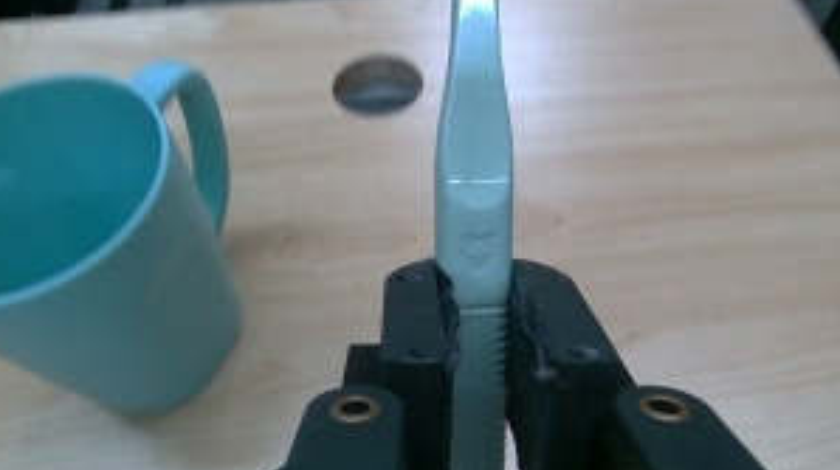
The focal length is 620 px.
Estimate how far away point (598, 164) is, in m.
0.299
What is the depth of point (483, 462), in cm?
9.8
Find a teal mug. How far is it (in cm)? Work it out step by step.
Location: (40, 223)
Opposite edges: (32, 82), (59, 385)
Size in pixels = √((59 - 32)² + (385 - 82)²) = 304 px
True size ≈ 9.8 cm
Distance from the camera = focal length · true size / size in pixels = 620 · 9.8 / 304 = 20.0 cm
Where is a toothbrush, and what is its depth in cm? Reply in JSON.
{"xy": [472, 161], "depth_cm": 9.0}
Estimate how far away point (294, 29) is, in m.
0.364
